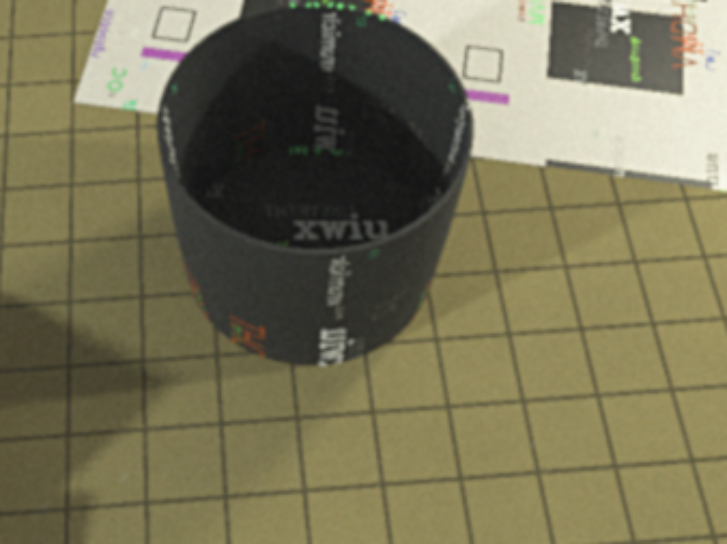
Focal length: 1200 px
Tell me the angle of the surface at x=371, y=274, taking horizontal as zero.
about 88°
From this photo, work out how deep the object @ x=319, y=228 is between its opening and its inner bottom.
about 8.4 cm
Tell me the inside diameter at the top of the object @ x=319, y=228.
about 10.9 cm
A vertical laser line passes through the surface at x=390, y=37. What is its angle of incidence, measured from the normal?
about 88°
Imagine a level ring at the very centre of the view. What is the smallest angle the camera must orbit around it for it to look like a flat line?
about 59°
